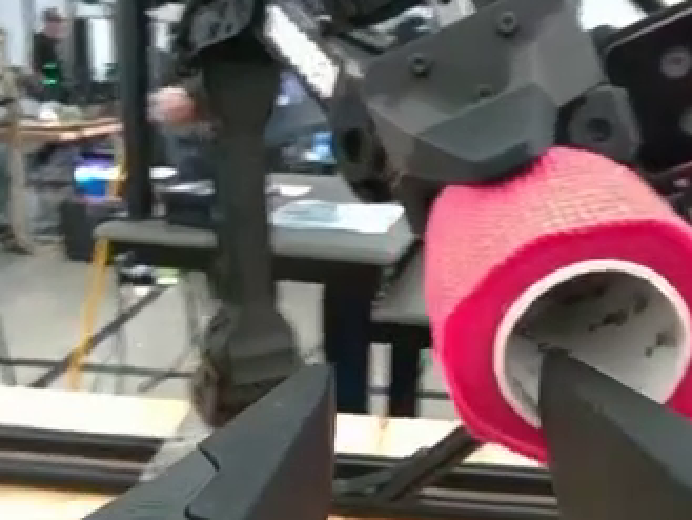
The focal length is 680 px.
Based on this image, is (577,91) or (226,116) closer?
(577,91)

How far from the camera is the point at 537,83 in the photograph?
15.9 cm

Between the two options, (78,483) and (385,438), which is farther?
(385,438)

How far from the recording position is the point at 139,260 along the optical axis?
1.01 meters

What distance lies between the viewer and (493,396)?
0.10 meters

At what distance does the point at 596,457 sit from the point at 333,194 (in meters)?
1.20

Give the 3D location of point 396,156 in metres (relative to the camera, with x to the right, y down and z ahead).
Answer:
(0.013, -0.026, 0.174)

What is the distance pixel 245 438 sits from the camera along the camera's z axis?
7.6cm

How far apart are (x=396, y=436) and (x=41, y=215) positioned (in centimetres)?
423.9

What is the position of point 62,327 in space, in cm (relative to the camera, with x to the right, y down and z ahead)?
(-132.2, 31.6, 322.6)

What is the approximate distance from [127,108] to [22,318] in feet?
8.73

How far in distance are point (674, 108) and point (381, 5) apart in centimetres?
9.2

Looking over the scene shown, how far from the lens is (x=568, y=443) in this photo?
3.57 inches

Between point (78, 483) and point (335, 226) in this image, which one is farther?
point (335, 226)

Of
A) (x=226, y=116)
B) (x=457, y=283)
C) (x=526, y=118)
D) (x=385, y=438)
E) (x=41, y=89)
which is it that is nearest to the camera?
(x=457, y=283)

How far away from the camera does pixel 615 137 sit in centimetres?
19.0

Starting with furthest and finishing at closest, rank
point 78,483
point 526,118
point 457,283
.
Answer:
point 78,483, point 526,118, point 457,283

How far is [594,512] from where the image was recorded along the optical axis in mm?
83

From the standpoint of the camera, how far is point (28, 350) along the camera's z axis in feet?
9.78

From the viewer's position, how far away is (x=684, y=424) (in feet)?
0.26

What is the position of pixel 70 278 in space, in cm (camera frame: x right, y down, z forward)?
(-155.0, 10.9, 390.6)

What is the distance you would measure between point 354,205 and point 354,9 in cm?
100.0

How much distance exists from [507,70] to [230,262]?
403 mm
